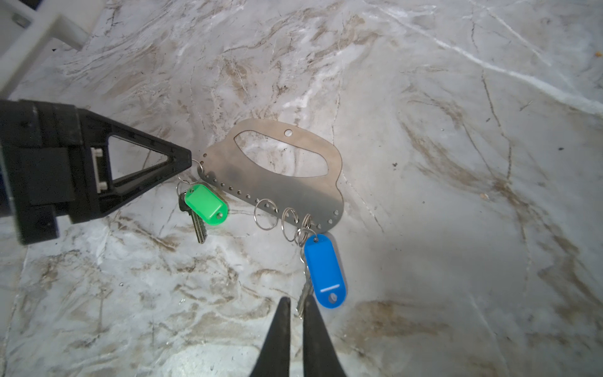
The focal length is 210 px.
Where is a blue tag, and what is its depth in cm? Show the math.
Position in the image: (324, 271)
Opposite edges: (310, 275), (340, 267)
Apparent size = sqrt((340 - 310)^2 + (275 - 267)^2) = 31 px
Real size ≈ 2.2 cm
Distance from the camera = focal length * real size / apparent size = 210 * 2.2 / 31 = 14.9 cm
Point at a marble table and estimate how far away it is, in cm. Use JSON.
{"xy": [457, 163], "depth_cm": 16.7}
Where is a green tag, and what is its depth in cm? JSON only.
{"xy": [206, 203], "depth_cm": 19.1}
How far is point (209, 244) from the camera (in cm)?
18.4
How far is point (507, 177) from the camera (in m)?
0.157
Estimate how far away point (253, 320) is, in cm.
15.6
